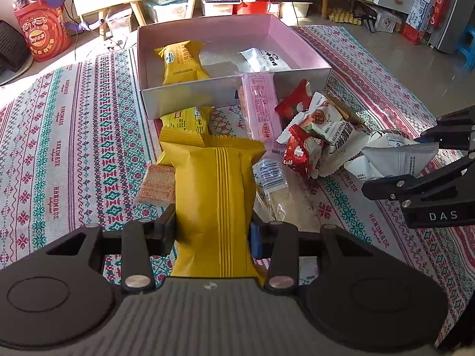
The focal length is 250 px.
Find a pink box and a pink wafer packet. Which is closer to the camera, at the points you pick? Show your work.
Pink box: at (185, 94), depth: about 27.4 cm
Pink wafer packet: at (259, 107), depth: about 24.8 cm
Depths: 24.8 < 27.4
Closer: pink wafer packet
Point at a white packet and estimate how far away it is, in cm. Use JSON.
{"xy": [265, 60], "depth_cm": 33.8}
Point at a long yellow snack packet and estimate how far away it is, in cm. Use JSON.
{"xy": [214, 199], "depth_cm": 12.7}
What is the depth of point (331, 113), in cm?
20.5
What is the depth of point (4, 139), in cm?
27.6
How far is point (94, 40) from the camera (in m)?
1.08
